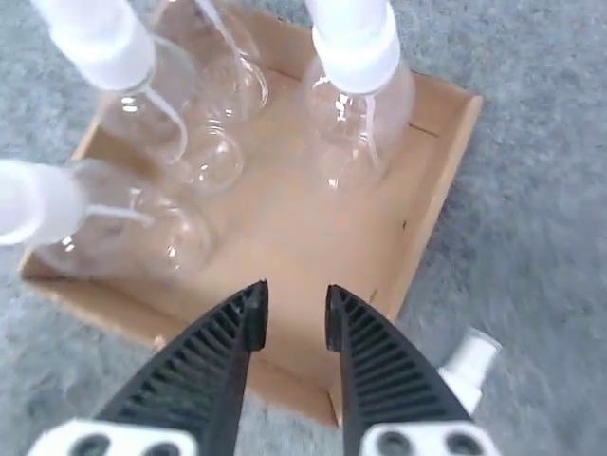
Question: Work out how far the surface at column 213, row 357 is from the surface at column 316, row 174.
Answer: around 0.172 metres

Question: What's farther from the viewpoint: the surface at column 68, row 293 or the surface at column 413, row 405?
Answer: the surface at column 68, row 293

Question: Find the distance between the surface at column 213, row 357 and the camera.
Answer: around 0.101 metres

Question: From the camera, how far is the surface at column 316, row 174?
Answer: around 0.258 metres

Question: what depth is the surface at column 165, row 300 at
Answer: around 0.239 metres

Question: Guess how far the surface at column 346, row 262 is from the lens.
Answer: around 0.242 metres

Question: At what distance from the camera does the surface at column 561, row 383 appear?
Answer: around 0.226 metres

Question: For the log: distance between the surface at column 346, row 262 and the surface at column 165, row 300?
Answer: around 0.103 metres

